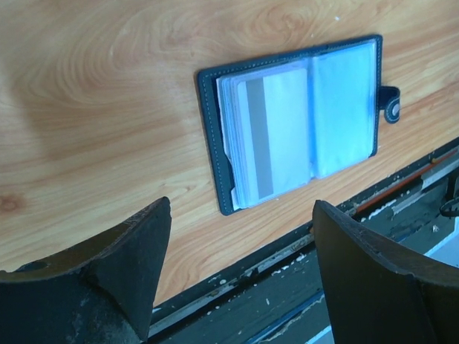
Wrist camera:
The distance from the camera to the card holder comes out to 222 mm.
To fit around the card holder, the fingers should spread 99 mm.
